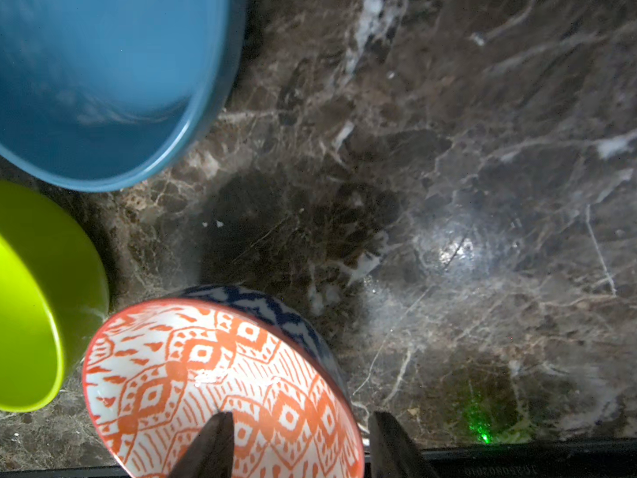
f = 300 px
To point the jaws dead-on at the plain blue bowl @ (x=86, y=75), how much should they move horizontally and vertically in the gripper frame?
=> The gripper should go 92 millimeters to the left and 95 millimeters up.
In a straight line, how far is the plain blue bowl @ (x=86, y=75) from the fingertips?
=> Distance is 156 millimeters.
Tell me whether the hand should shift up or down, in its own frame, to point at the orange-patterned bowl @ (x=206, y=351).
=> The gripper should go down.
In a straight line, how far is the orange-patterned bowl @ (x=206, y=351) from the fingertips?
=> Distance is 83 millimeters.
